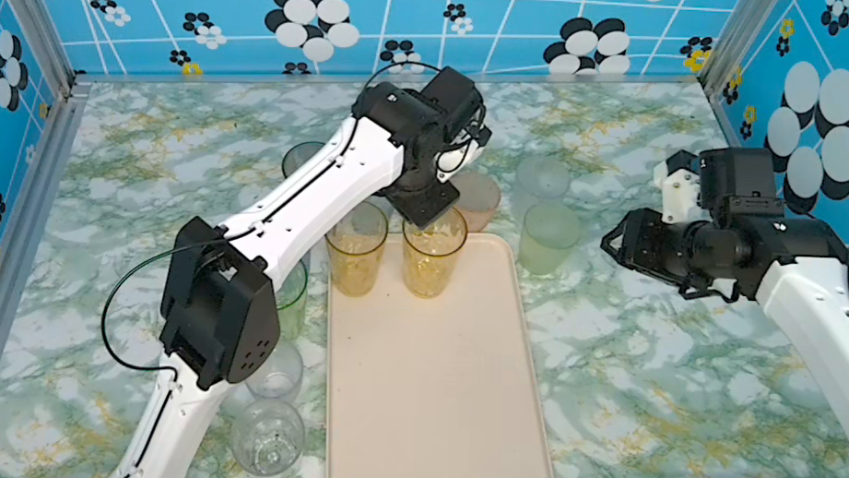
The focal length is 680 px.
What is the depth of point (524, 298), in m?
0.948
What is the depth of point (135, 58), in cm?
125.0
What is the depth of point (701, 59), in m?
1.232
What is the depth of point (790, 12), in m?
1.061
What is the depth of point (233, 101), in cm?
119.5
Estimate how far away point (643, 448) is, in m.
0.831
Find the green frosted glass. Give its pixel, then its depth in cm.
(542, 253), 99.2 cm
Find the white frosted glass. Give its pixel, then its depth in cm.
(540, 178), 103.1 cm
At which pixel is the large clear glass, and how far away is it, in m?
(267, 436), 0.838 m
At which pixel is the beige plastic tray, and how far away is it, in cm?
(429, 409), 84.9 cm
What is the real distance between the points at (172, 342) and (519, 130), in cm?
74.1
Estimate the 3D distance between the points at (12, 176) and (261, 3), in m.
0.500
